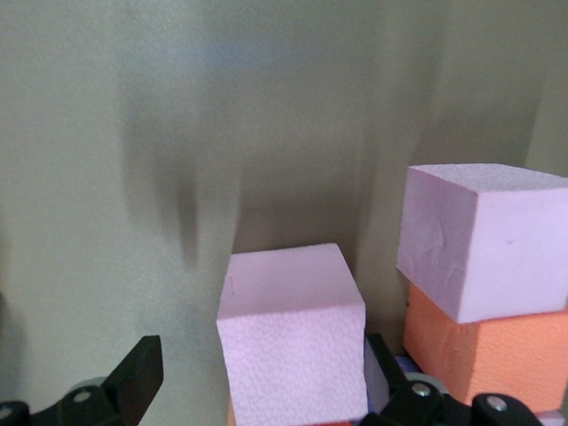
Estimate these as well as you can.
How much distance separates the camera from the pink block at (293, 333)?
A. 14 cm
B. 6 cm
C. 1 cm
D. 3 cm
A
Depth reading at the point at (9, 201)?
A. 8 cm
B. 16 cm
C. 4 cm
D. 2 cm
B
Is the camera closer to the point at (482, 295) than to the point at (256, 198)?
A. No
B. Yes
B
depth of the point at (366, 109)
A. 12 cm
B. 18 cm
B
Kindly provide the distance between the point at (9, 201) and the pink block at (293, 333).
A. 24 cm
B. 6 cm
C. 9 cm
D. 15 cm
D
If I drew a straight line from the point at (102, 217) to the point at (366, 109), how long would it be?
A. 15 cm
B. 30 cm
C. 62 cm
A
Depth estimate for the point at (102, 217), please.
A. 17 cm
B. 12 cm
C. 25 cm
A
